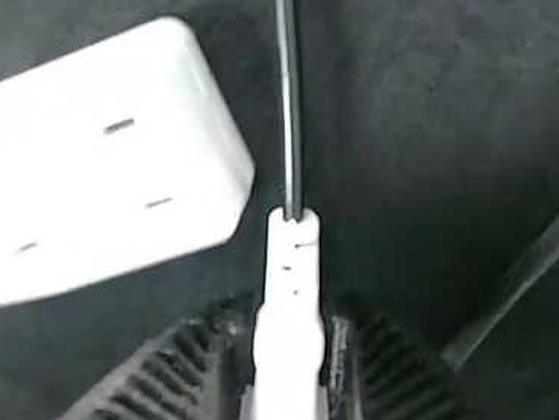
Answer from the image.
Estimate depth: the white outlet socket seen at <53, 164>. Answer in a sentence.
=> Relative to the camera, the white outlet socket seen at <53, 164> sits at a depth of 0.097 m.
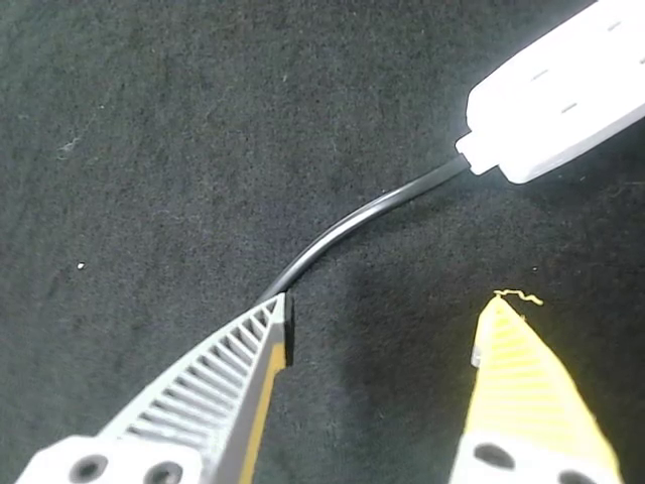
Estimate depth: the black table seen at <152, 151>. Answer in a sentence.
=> Relative to the camera, the black table seen at <152, 151> sits at a depth of 0.174 m.
